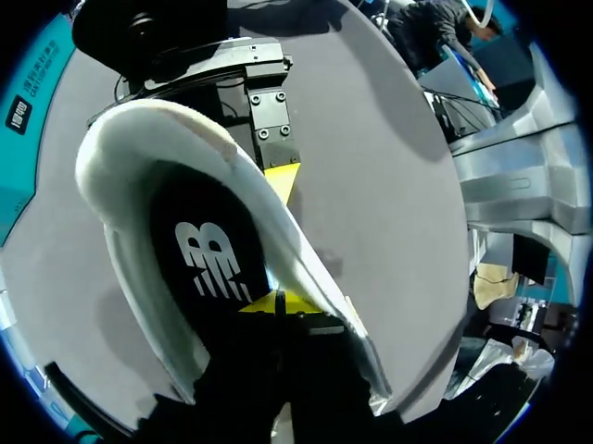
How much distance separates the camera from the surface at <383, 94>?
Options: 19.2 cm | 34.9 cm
19.2 cm
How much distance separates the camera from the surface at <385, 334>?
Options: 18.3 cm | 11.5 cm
18.3 cm
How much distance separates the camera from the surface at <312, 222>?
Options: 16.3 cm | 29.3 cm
16.3 cm
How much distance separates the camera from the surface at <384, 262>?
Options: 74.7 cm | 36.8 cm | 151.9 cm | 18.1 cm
18.1 cm
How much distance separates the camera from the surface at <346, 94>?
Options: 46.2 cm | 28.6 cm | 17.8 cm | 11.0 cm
17.8 cm
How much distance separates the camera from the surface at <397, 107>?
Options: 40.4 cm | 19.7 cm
19.7 cm
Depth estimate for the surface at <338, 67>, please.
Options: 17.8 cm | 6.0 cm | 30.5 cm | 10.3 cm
17.8 cm
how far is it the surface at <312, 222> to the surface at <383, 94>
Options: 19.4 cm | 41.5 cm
19.4 cm
